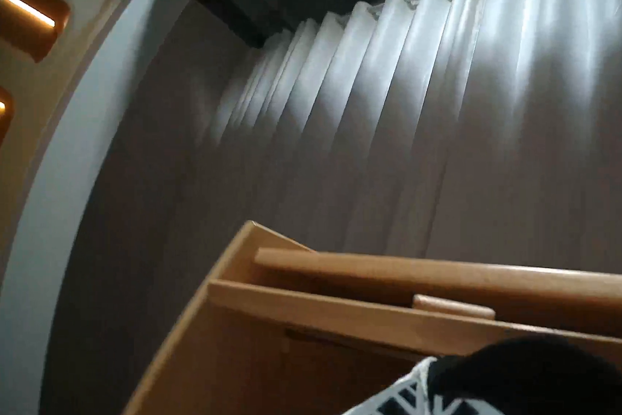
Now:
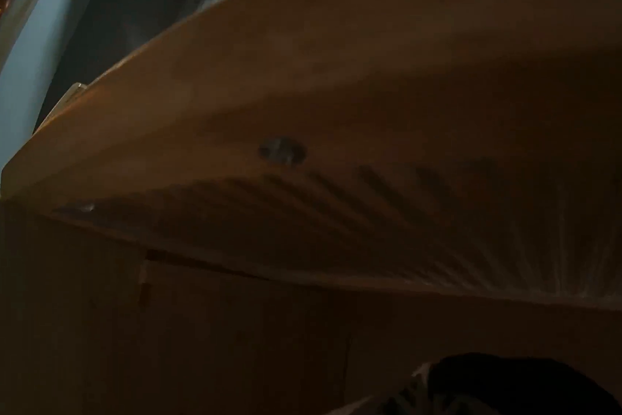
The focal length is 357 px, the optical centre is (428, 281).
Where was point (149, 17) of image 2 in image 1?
[211, 64]
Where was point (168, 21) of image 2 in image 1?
[229, 71]
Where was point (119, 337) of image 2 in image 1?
[267, 387]
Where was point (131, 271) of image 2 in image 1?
[279, 345]
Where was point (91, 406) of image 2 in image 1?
out of view
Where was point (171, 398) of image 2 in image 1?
out of view
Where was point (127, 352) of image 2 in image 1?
[270, 397]
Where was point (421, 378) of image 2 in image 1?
on the gripper
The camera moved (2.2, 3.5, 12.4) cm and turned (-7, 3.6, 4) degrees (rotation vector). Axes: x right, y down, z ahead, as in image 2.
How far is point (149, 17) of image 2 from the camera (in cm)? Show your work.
Match in image 1: (211, 64)
Lens distortion: too large to triangulate
Depth by eye ≈ 170.6 cm
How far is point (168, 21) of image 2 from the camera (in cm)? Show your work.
Match in image 1: (229, 71)
Lens distortion: too large to triangulate
Depth by eye ≈ 181.8 cm
